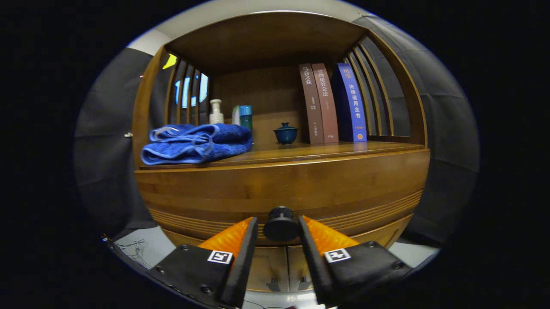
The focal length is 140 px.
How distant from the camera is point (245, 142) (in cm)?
29.1

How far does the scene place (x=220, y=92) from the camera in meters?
0.461

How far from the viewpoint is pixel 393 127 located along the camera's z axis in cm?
23.7

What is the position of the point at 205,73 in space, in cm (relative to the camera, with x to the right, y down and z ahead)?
(-29.2, -39.6, 40.0)

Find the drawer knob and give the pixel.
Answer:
[281, 224]

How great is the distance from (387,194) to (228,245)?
0.213 m

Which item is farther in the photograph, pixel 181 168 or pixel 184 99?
pixel 184 99

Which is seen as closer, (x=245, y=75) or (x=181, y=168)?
(x=181, y=168)

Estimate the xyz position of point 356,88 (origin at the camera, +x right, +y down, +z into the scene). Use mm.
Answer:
(206, -218, 283)

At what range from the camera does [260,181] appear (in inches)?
6.34

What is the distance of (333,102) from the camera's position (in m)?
0.315

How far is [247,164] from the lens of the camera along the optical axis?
0.560ft

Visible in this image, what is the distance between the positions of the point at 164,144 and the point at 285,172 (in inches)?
7.81

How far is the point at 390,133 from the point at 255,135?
1.388ft

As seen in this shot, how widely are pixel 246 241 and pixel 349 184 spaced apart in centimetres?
13.7

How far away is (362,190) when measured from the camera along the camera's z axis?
15.7 cm

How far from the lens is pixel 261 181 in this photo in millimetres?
161

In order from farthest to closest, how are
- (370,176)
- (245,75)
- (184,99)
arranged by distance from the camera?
(245,75) → (184,99) → (370,176)
